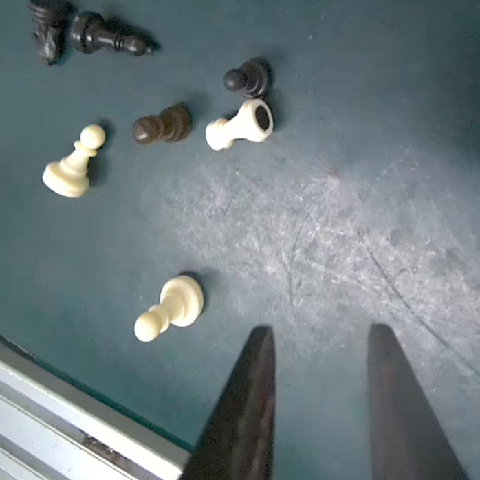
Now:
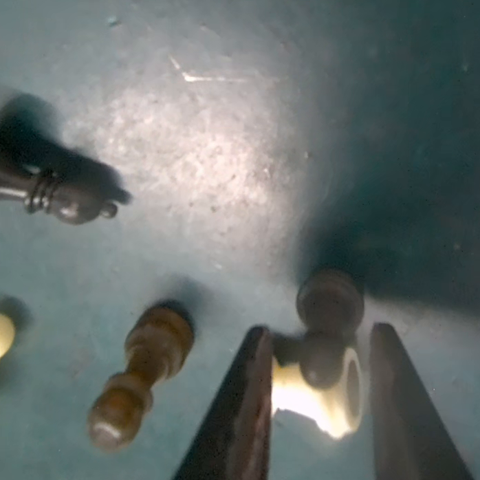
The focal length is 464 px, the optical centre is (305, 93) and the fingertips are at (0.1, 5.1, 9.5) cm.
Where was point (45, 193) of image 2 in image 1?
[121, 40]
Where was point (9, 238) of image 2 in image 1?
[110, 87]
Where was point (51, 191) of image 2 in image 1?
[124, 38]
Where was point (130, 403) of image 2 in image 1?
[153, 126]
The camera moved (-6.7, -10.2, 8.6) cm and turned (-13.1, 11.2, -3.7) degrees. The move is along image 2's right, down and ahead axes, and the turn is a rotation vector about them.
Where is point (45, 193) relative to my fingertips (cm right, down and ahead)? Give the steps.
Same point in image 1: (121, 40)
Lens distortion: small
With the camera's turn undone = (121, 40) rotated by (13.1, -11.2, 3.7) degrees = (-2, -103)
Shift in y = -103 − 193 = -296 px
Pixels from centre = -103 − 93 = -196 px
Depth = (focal length × move down − pixels from centre × move ahead) / shift = (464 × (-10.2) − (-196) × 8.6) / (-296) = (-4732.8 − (-1685.6)) / (-296) = -3047.2 / (-296) = 10.3 cm
Right of the camera = (x − centre x) × depth / focal length = (45 − 305) × 10.3 / 464 = -5.8 cm
Down from the camera = (y − centre y) × depth / focal length = (193 − 93) × 10.3 / 464 = 2.2 cm
From the fingertips = (right, down, depth) − fingertips = (-5.8, 2.2, 10.3) − (0.1, 5.1, 9.5) = (-5.9, -2.9, 0.8) cm
Between the fingers? no
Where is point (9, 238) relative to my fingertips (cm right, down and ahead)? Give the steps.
Same point in image 1: (110, 87)
Lens distortion: small
With the camera's turn undone = (110, 87) rotated by (13.1, -11.2, 3.7) degrees = (-13, -47)
Shift in y = -47 − 238 = -285 px
Pixels from centre = -47 − 93 = -140 px
Depth = (focal length × move down − pixels from centre × move ahead) / shift = (464 × (-10.2) − (-140) × 8.6) / (-285) = (-4732.8 − (-1204)) / (-285) = -3528.8 / (-285) = 12.4 cm
Right of the camera ≈ -8.0 cm
Down from the camera ≈ 3.6 cm
From the fingertips = (right, down, depth) − fingertips = (-8.0, 3.6, 12.4) − (0.1, 5.1, 9.5) = (-8.1, -1.5, 2.9) cm
Between the fingers? no
